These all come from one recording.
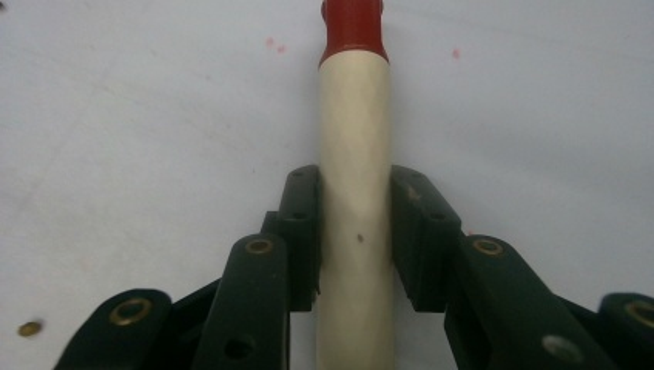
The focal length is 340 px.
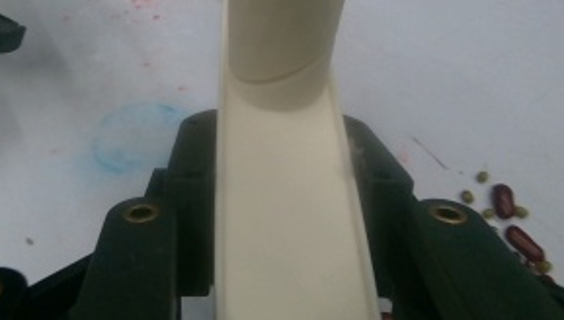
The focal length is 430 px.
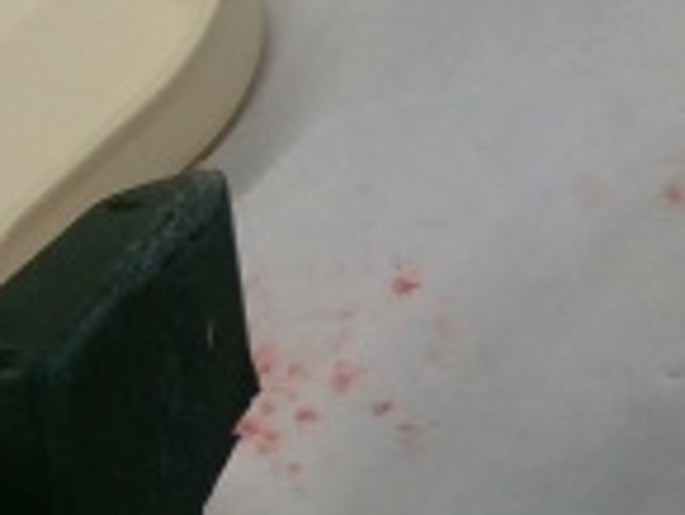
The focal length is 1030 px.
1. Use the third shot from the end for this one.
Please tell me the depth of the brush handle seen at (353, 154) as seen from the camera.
about 9.0 centimeters
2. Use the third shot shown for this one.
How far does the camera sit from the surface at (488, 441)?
about 15.0 centimeters
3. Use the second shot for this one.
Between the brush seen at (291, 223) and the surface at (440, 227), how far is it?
about 2.5 centimeters
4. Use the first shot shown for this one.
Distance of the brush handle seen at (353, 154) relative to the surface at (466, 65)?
about 7.5 centimeters
